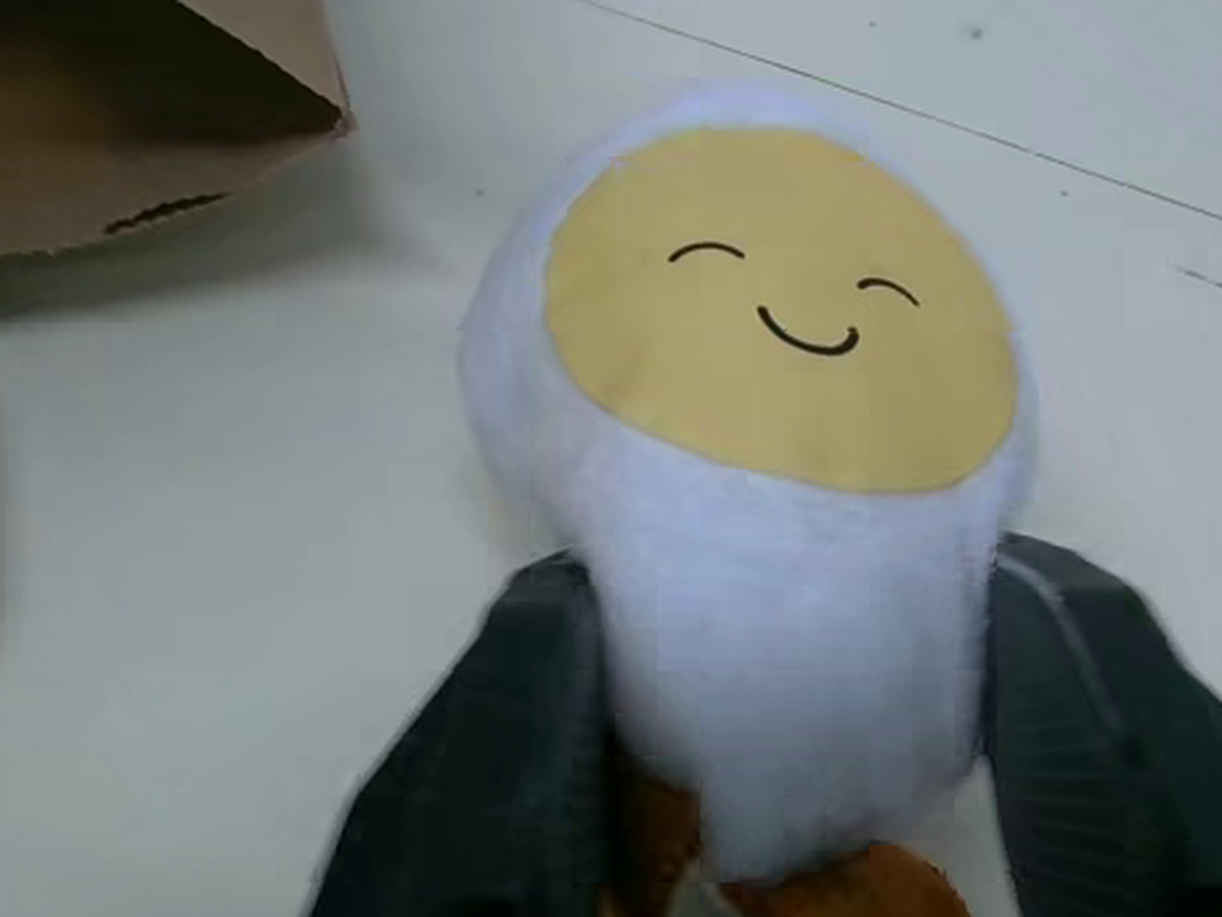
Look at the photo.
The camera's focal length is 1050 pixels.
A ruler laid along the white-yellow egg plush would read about 2.9 inches.
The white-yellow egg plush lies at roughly 3.6 inches from the camera.
